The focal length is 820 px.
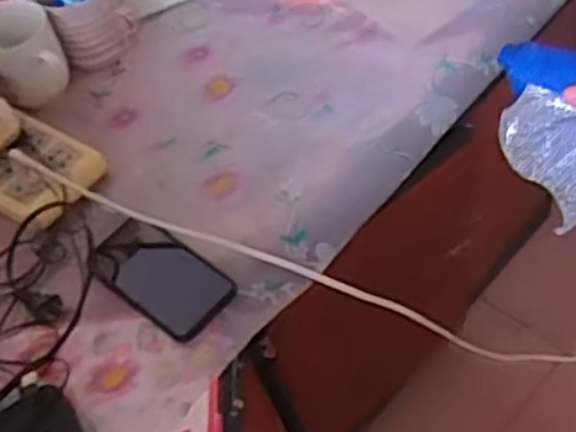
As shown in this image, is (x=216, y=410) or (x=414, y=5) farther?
(x=414, y=5)

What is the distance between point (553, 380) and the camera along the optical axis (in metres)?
1.29

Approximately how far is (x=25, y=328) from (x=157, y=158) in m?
0.21

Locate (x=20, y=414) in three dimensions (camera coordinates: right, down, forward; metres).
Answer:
(-0.212, 0.159, 0.694)

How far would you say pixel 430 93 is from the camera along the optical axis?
33.07 inches

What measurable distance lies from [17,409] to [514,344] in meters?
0.99

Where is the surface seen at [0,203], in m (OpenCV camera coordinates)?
(-0.269, -0.013, 0.819)

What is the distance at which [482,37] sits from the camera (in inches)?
34.58

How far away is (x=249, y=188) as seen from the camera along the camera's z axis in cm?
81.4

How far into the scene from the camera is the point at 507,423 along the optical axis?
1.31m

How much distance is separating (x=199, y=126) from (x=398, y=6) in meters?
0.26

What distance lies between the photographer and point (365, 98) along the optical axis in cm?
86.0

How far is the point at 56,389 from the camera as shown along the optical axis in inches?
27.74

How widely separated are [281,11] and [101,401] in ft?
1.53

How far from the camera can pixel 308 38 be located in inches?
35.63

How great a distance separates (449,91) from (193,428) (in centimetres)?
42.4

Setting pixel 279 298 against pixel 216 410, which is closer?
pixel 216 410

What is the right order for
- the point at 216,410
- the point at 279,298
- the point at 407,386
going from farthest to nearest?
1. the point at 407,386
2. the point at 279,298
3. the point at 216,410

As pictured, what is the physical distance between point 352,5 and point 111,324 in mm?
436

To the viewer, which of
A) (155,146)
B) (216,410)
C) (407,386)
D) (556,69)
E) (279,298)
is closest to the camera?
(556,69)

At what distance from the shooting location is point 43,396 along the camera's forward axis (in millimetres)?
700

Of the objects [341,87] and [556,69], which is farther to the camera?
[341,87]

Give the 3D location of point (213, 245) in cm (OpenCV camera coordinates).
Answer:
(-6.7, 2.6, 76.7)
